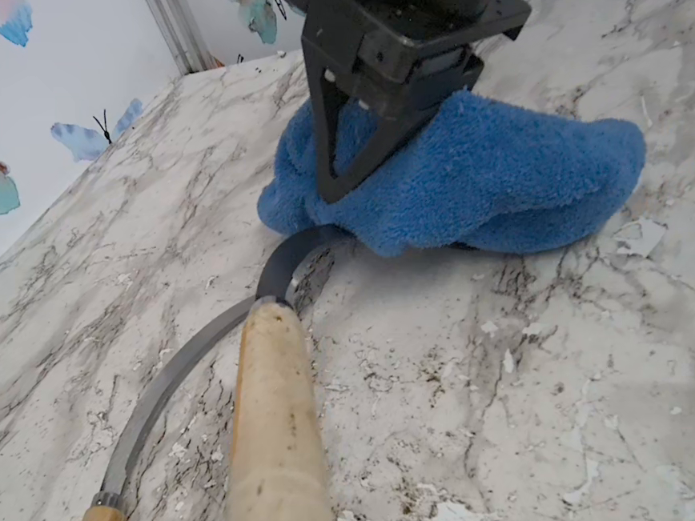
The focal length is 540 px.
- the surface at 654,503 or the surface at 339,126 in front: surface at 654,503
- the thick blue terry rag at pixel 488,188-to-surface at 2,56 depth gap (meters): 0.329
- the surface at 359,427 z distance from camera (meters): 0.244
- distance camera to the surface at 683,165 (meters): 0.311
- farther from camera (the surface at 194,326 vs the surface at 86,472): surface at 194,326
